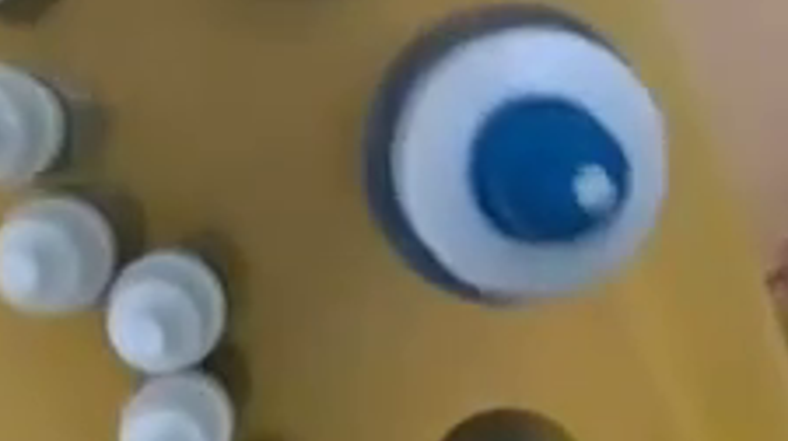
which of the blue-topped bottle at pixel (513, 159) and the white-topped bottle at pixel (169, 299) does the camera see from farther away The white-topped bottle
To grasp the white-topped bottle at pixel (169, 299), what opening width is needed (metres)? Approx. 0.019 metres
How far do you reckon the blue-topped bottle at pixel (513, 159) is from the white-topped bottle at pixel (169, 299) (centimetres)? Approx. 8.2 centimetres
